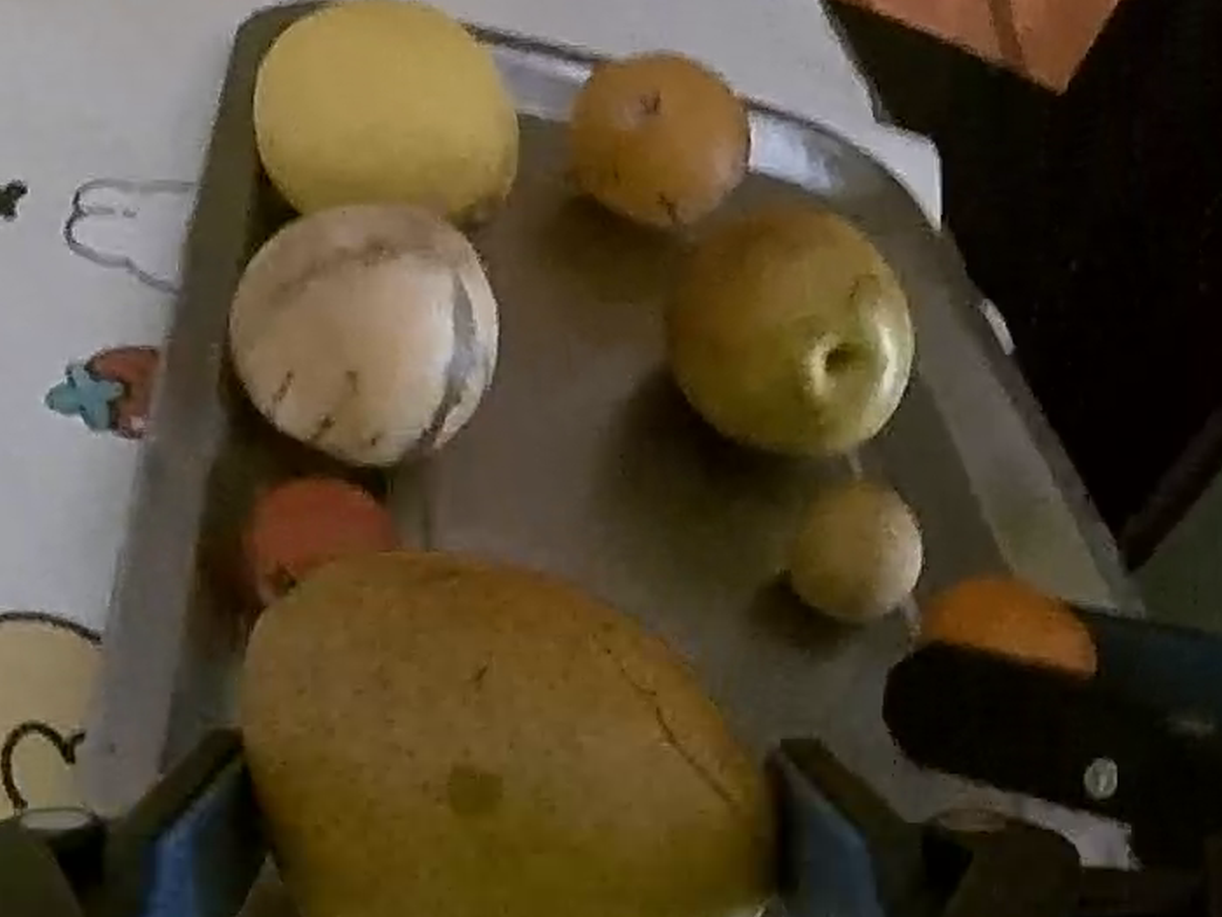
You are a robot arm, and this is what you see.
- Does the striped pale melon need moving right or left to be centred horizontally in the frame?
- right
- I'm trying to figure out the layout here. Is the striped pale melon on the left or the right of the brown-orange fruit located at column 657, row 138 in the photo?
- left
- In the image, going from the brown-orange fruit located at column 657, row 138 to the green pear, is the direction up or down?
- down
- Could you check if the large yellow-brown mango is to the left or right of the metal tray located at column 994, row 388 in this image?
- left
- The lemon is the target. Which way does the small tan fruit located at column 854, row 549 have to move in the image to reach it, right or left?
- left
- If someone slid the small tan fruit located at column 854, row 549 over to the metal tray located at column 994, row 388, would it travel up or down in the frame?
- up
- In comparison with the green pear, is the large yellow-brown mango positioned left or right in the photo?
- left
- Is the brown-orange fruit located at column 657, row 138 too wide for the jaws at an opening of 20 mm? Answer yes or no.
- yes
